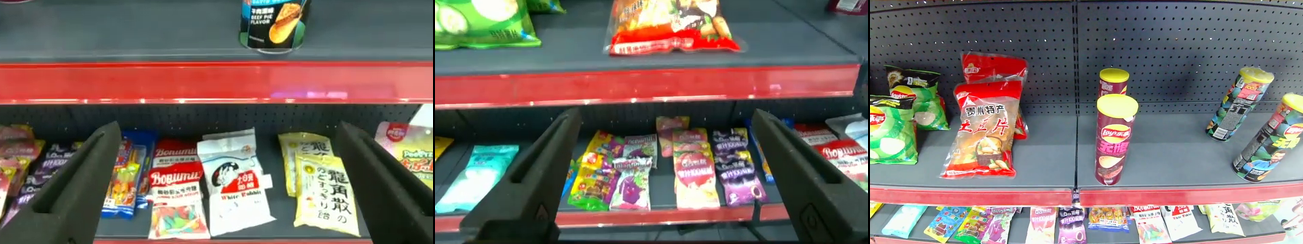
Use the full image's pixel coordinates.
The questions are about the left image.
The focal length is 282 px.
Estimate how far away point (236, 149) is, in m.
0.665
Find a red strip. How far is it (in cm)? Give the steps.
Pixel: (206, 81)
Opposite edges: (205, 62), (205, 103)
Apparent span = 103 - 62 = 41 px
Physical span ≈ 3.8 cm
Distance = focal length × physical span / apparent span = 282 × 3.8 / 41 = 26.1 cm
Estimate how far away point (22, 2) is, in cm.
39.2
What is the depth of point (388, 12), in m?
0.340
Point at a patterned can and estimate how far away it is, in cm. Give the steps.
Pixel: (276, 18)
Opposite edges: (241, 15), (306, 22)
Apparent span = √((306 - 241)² + (22 - 15)²) = 65 px
Physical span ≈ 6.1 cm
Distance = focal length × physical span / apparent span = 282 × 6.1 / 65 = 26.5 cm
